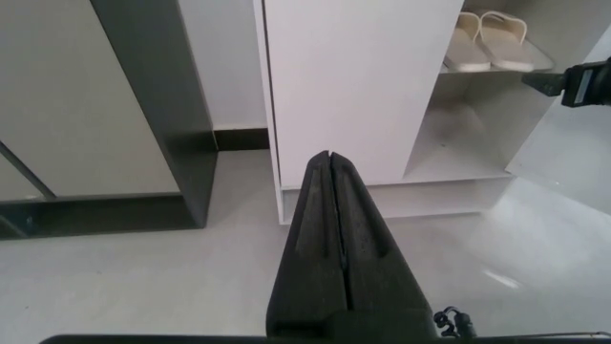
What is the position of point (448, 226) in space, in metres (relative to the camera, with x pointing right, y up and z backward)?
(0.337, -0.124, -0.721)

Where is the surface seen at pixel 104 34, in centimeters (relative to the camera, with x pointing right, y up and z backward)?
(-24.3, 16.9, -37.8)

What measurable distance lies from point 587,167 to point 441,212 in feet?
0.923

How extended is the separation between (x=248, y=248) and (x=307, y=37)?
1.482 feet

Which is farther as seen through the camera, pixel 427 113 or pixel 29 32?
pixel 427 113

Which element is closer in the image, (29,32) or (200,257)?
(29,32)

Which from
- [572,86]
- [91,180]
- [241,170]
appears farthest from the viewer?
[241,170]

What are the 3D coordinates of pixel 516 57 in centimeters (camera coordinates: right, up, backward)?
(34.2, 18.6, -49.4)

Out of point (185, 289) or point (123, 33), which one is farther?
point (185, 289)

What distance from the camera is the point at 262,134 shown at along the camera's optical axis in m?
0.839

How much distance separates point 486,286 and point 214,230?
588 mm

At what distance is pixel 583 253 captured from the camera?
0.670 m

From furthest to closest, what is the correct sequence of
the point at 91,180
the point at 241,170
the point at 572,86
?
the point at 241,170, the point at 91,180, the point at 572,86

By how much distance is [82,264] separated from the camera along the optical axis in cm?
64.8

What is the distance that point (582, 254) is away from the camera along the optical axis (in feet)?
2.197

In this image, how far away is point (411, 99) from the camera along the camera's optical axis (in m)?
0.476

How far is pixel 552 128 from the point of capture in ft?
1.692

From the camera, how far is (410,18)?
394 mm

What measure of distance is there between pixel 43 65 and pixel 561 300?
0.955m

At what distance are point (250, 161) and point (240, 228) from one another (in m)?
0.211

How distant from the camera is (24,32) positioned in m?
0.372

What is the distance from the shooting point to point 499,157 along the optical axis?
2.084 ft

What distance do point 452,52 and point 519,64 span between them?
101 mm
